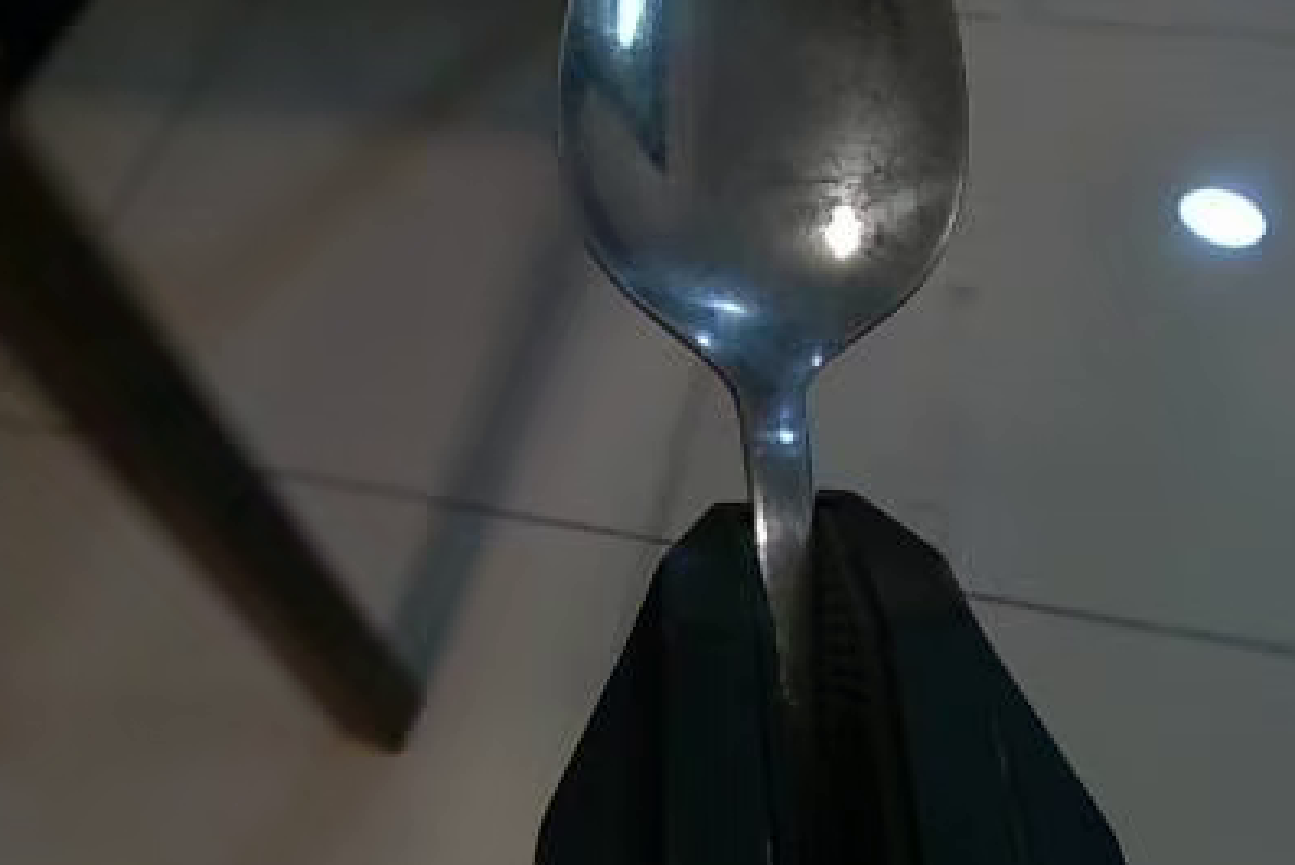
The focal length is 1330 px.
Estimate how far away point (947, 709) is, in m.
0.077
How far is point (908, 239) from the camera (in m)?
0.123
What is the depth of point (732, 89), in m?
0.122
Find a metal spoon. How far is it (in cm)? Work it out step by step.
Pixel: (768, 99)
Edge pixels: (581, 222), (959, 204)
Span in the image = sqrt((959 - 581)^2 + (222 - 204)^2) = 378 px
Physical span ≈ 3.6 cm
Distance = focal length * physical span / span in the image = 1330 * 3.6 / 378 = 12.7 cm
